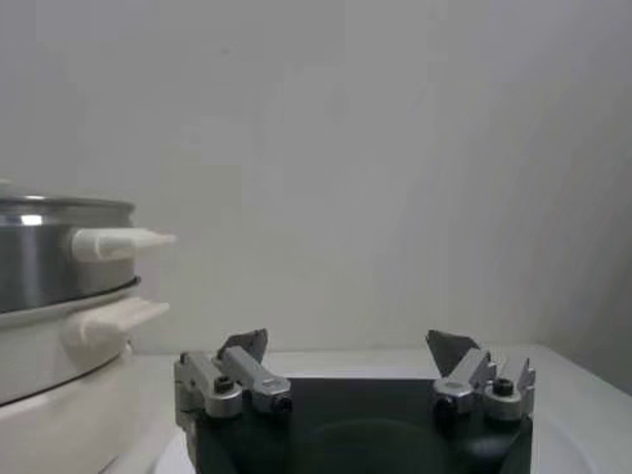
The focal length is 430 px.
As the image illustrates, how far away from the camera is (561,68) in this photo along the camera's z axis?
0.651 m

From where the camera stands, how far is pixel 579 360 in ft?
2.211

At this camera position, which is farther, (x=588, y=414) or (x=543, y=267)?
(x=543, y=267)

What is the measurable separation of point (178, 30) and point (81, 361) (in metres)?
0.537

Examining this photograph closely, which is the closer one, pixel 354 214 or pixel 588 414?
pixel 588 414

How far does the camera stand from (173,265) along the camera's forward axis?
677 millimetres

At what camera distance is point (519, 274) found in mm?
670

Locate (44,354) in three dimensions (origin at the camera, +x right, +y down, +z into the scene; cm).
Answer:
(-18.0, 7.8, 28.6)

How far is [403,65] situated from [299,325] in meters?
0.436

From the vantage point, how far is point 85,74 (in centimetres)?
66.5

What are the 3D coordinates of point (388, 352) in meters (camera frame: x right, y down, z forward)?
(0.112, 0.179, 0.656)

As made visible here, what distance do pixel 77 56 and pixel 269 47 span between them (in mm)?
294

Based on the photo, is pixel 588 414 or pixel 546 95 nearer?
pixel 588 414

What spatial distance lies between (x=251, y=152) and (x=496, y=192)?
0.388 m

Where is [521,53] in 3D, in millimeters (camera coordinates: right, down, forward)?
(320, -284, 651)

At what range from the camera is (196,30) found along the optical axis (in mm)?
661

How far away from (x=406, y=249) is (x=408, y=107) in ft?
0.722

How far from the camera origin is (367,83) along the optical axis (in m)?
0.659

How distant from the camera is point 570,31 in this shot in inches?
25.48

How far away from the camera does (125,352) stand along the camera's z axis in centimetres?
38.4

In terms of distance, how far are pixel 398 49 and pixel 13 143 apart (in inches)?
24.15
